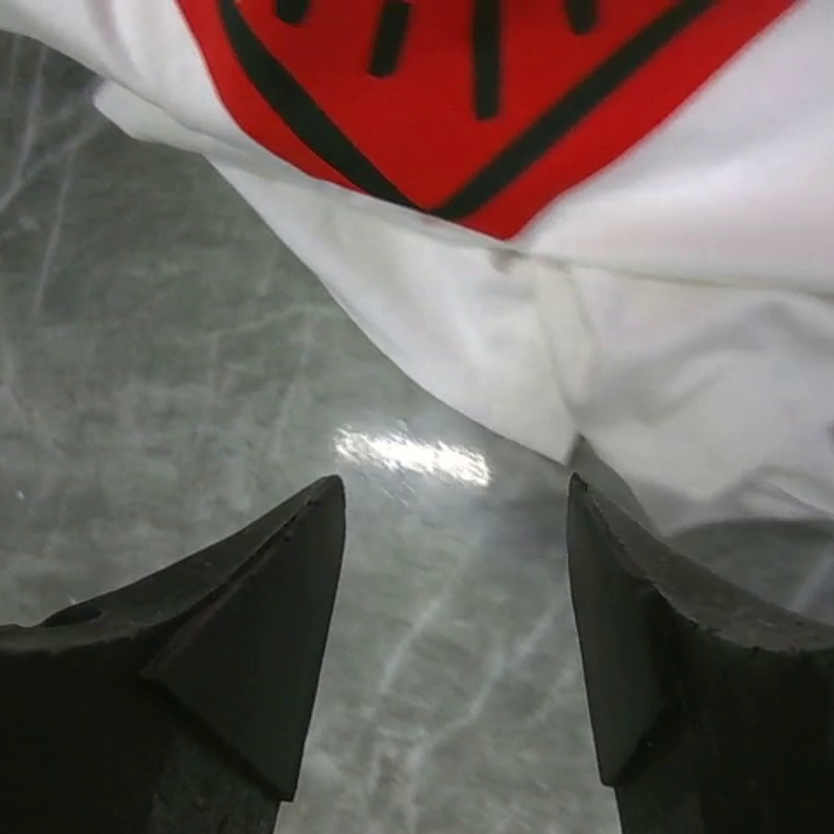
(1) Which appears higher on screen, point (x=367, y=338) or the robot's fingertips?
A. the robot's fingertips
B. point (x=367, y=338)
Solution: B
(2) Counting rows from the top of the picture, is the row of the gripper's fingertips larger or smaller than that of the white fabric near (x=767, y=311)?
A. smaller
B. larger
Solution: B
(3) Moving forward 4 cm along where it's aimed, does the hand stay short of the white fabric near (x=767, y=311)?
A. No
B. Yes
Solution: A
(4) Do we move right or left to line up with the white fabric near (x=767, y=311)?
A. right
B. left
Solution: A
